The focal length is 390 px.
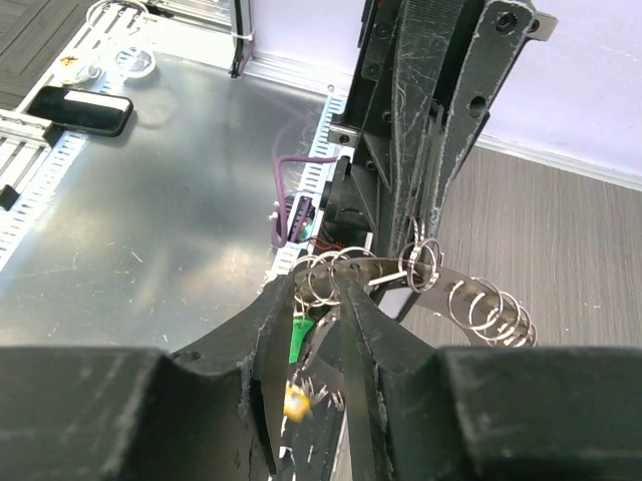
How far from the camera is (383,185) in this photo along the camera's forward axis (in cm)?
19.4

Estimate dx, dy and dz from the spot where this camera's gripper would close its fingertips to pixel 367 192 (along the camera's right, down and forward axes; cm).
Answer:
(2.7, -4.3, 6.1)

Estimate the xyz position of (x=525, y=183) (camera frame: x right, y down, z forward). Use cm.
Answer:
(34.4, -9.5, 66.3)

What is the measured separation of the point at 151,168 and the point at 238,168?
129mm

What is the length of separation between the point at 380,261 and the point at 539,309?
50.1 cm

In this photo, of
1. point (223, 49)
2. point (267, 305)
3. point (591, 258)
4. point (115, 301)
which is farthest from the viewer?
point (223, 49)

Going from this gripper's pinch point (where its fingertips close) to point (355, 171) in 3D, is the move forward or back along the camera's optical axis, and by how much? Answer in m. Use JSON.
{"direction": "forward", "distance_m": 0.069}

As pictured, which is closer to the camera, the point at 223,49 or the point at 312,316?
the point at 312,316

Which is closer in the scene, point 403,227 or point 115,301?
point 403,227

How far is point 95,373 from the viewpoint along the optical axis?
33mm

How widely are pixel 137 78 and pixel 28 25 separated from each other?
5.322 feet

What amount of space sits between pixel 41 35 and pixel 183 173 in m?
1.730

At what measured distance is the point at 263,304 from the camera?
0.112 meters

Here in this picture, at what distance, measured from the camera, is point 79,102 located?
612mm

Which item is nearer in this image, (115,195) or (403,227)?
(403,227)

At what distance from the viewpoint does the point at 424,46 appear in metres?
0.161

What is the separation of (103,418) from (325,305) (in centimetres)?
15.2

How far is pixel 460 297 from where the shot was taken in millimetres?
170

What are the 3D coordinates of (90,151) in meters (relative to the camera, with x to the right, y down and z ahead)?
(-0.353, -0.135, 0.593)

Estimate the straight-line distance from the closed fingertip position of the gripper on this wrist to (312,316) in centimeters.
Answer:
3.9

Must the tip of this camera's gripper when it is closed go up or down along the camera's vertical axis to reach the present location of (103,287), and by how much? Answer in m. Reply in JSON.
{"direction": "down", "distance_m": 0.043}

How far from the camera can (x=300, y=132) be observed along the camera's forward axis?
0.654 meters

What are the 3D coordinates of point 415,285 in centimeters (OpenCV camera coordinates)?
(3.9, 1.9, 16.3)

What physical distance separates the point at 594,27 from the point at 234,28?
54.3 cm

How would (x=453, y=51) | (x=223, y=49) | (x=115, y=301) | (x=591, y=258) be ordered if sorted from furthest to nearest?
(x=223, y=49), (x=591, y=258), (x=115, y=301), (x=453, y=51)

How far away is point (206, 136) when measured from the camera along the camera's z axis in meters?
0.630

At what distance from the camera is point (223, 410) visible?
5.2cm
